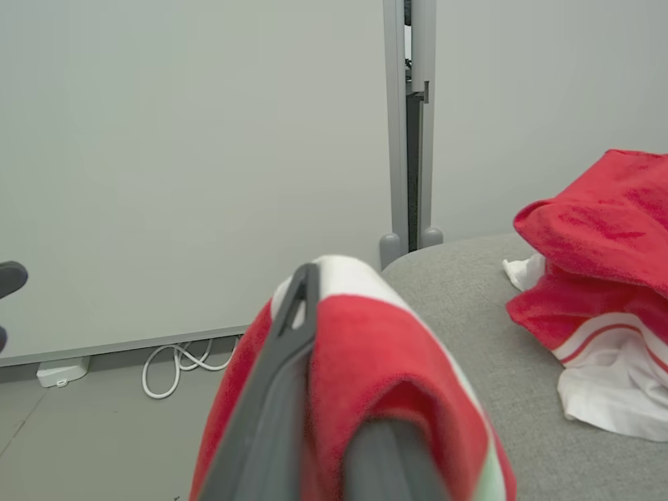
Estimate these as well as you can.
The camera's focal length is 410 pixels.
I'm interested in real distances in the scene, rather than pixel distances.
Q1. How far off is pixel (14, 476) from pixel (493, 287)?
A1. 81 centimetres

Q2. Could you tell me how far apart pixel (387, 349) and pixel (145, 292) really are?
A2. 80 centimetres

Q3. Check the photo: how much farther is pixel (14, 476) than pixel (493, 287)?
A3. 27 centimetres

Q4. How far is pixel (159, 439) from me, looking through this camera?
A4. 69 centimetres

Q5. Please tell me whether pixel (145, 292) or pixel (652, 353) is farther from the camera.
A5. pixel (145, 292)

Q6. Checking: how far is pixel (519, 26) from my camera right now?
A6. 62 centimetres

